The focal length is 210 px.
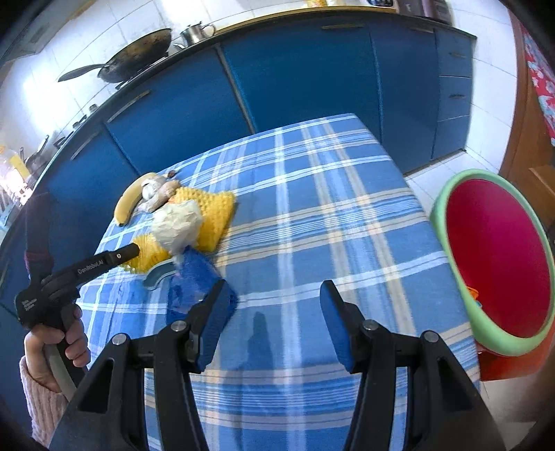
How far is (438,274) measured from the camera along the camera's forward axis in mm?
136

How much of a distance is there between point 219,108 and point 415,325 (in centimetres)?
61.8

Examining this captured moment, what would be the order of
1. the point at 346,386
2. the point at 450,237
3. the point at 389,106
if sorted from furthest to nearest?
the point at 389,106 > the point at 450,237 > the point at 346,386

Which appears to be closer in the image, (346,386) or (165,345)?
(165,345)

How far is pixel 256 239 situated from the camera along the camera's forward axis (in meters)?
0.219

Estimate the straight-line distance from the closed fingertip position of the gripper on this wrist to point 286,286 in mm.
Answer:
49

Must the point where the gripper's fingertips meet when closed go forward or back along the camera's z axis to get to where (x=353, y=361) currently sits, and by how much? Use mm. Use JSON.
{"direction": "back", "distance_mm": 66}

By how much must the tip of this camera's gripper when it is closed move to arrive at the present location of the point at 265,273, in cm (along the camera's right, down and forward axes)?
(-1.0, 0.3, 6.0)

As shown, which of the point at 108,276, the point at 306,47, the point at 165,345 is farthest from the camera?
the point at 306,47

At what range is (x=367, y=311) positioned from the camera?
0.142 metres

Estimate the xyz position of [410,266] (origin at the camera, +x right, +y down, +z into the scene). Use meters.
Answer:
(0.112, 0.031, 0.150)

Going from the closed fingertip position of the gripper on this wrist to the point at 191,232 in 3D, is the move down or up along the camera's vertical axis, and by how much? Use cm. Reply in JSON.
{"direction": "up", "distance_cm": 3.3}

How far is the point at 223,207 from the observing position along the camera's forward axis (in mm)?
240

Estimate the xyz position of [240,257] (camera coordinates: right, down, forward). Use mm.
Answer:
(-36, 28, 210)

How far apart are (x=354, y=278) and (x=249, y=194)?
16.7 cm

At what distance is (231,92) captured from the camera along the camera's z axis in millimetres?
486

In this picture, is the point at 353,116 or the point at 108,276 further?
the point at 353,116

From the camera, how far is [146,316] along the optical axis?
195 millimetres

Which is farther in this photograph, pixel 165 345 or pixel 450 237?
pixel 450 237

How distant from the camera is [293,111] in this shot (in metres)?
0.572

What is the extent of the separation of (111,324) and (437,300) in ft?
1.192

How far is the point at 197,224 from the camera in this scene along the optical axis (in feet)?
0.640

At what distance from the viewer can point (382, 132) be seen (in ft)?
2.286

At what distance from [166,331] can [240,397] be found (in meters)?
0.104

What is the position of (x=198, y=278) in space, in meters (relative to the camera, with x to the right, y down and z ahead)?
(-0.068, 0.043, 0.175)

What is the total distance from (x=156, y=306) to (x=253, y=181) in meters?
0.201

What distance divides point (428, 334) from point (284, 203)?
199 millimetres
